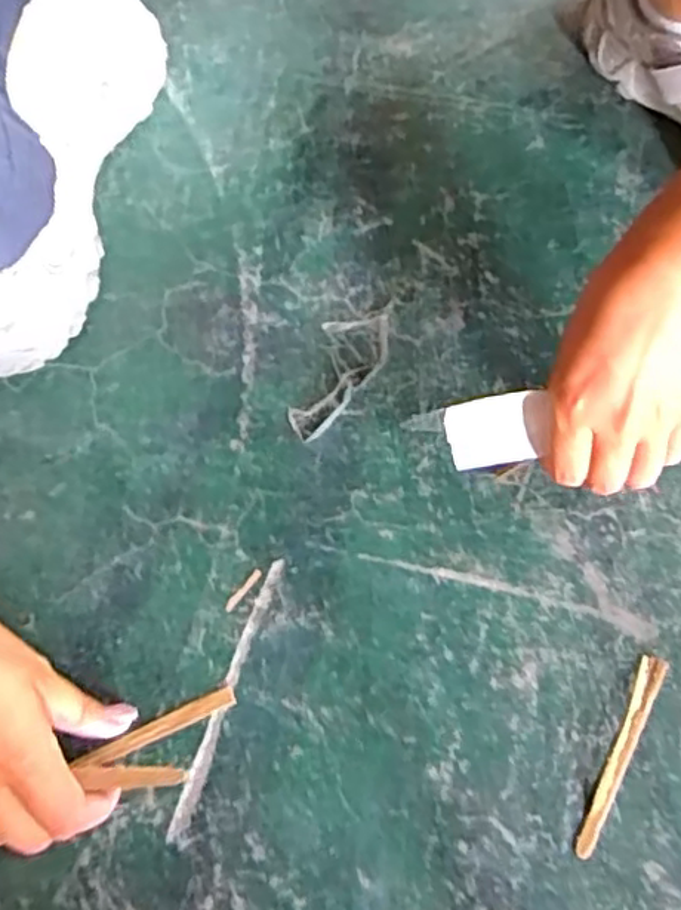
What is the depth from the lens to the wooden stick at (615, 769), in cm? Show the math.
Edge pixels: (656, 657), (582, 859)
Real size across the view ~ 11.1 cm
Apparent size = sqrt((656 - 582)**2 + (859 - 657)**2) = 215 px
Focal length ~ 840 px
Distance = focal length * real size / apparent size = 840 * 11.1 / 215 = 43.4 cm
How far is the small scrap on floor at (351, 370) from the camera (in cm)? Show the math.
Edge pixels: (391, 303), (303, 442)
Real size across the view ~ 9.8 cm
Apparent size = sqrt((391 - 303)**2 + (442 - 303)**2) = 165 px
Distance = focal length * real size / apparent size = 840 * 9.8 / 165 = 49.9 cm
